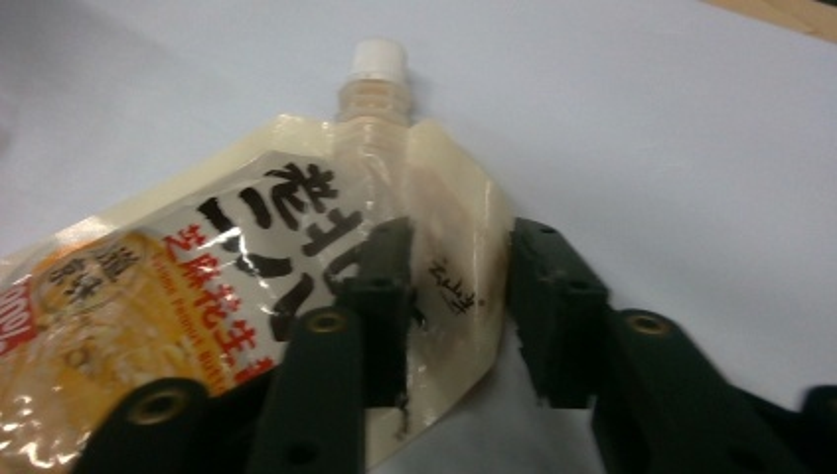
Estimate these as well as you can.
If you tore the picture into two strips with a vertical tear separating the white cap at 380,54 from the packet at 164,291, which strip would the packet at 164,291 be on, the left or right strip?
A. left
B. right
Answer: A. left
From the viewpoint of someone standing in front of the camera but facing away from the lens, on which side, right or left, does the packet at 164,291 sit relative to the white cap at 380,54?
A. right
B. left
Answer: B. left
